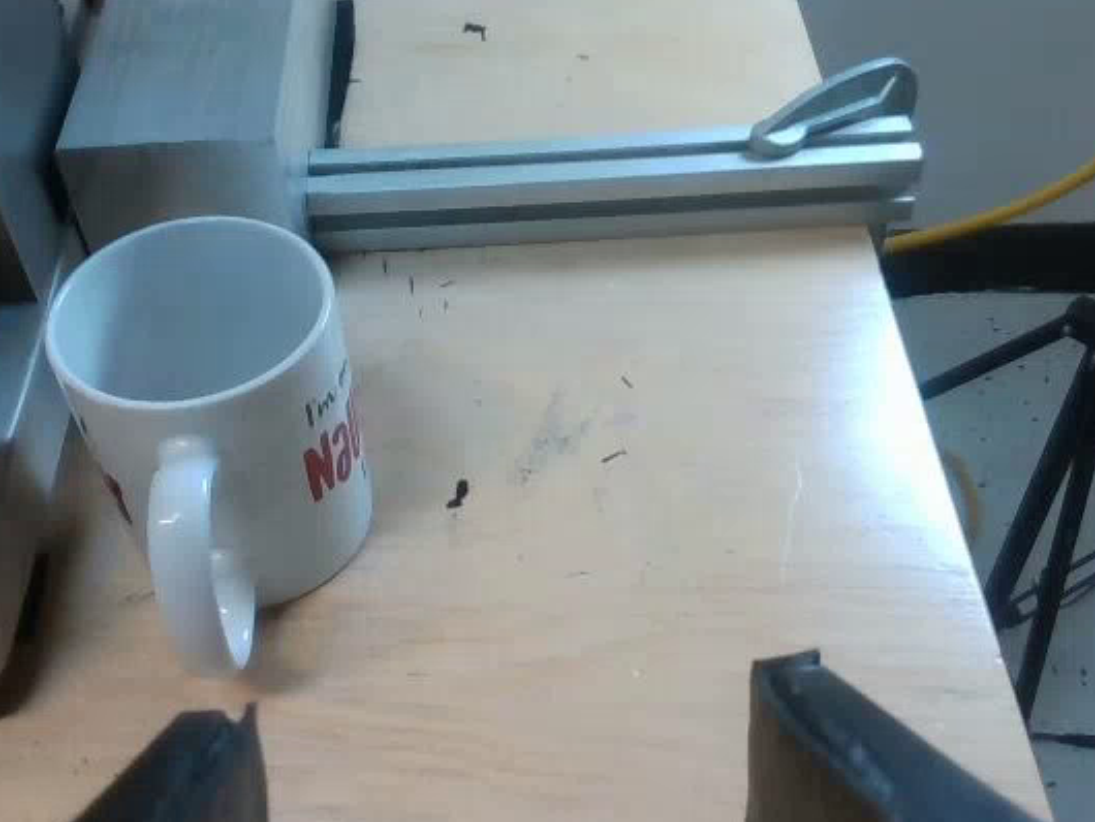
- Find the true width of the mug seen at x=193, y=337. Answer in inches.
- About 3.1 inches, judging by the image.
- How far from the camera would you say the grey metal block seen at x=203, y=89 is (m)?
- It's 0.463 metres away.
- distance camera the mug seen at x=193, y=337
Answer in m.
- Somewhere near 0.414 metres.
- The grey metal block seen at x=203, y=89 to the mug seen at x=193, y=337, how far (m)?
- I get 0.108 metres.
